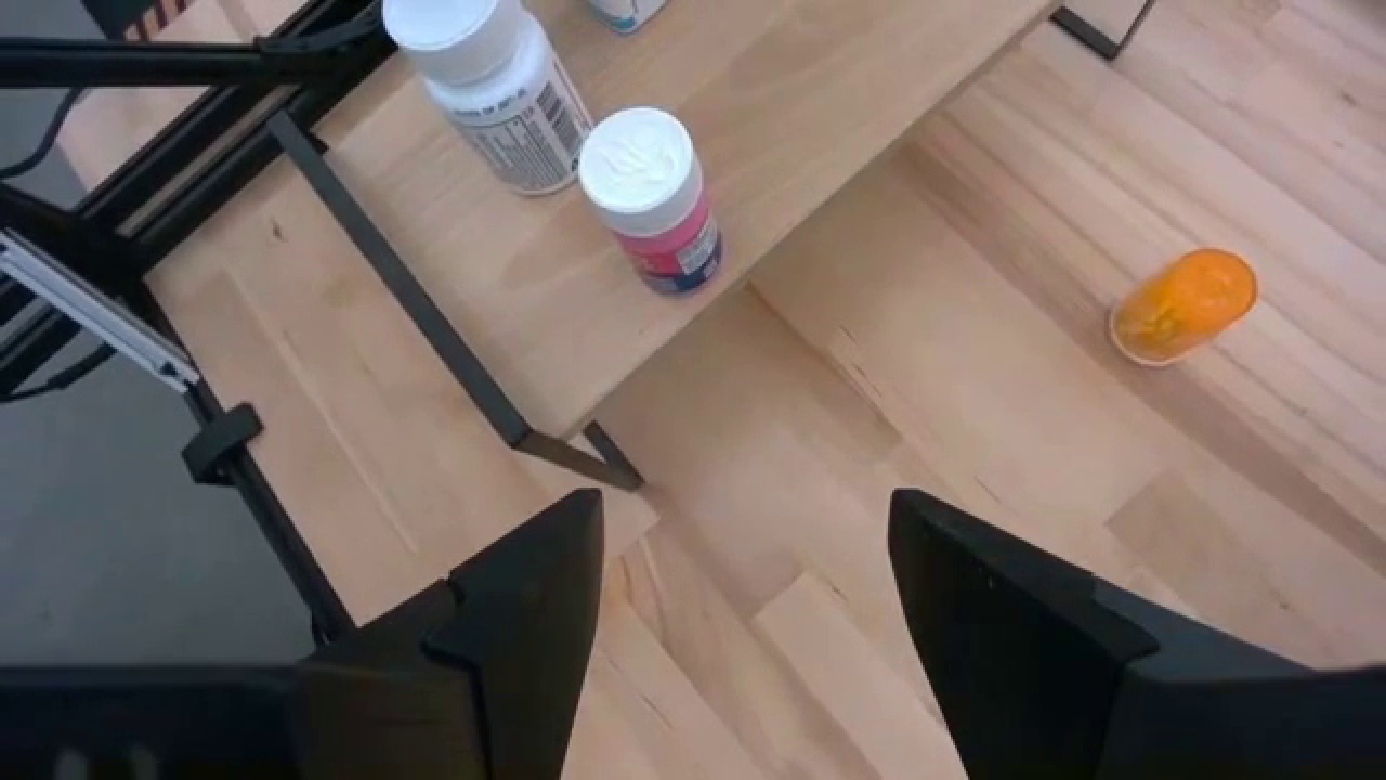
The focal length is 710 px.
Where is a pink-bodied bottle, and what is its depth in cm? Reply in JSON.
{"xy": [637, 165], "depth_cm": 22.6}
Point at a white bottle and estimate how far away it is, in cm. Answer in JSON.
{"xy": [473, 42], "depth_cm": 23.4}
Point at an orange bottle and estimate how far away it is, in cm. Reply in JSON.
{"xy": [1196, 300], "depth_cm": 33.2}
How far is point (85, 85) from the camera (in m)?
0.426
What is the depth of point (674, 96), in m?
0.318
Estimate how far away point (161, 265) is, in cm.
54.3
